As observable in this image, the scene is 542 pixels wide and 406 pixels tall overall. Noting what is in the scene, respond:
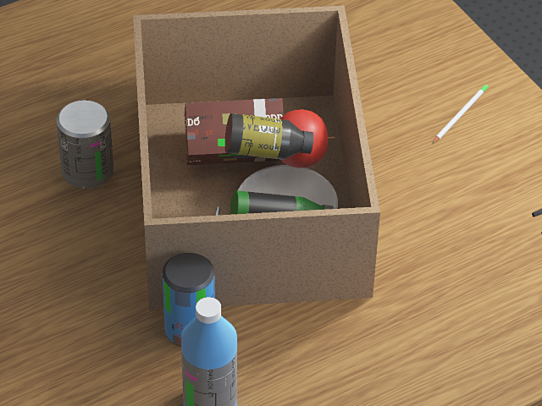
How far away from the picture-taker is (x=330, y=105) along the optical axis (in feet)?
8.74

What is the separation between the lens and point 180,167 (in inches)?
101.32

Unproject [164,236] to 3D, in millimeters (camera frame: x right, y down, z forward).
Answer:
(-135, 43, 2291)

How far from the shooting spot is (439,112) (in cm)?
266.1

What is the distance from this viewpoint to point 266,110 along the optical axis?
2516 millimetres

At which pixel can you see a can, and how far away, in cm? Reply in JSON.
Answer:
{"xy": [85, 144], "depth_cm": 247.5}

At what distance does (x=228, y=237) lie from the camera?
2.30 meters

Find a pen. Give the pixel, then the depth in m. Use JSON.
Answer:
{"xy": [461, 112], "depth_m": 2.652}

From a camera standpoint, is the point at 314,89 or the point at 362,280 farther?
the point at 314,89

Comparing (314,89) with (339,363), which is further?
(314,89)

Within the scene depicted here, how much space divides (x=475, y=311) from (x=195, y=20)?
1.876 feet

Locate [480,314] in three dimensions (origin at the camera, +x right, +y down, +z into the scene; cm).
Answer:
(27.9, 14.8, 240.2)

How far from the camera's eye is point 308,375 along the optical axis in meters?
2.33

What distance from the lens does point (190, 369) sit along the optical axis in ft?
7.22

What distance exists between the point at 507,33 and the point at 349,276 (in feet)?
5.26

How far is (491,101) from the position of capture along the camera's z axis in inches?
105.50

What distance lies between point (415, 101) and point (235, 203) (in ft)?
1.32

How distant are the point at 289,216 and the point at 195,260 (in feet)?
0.44

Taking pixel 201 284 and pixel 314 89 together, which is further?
pixel 314 89
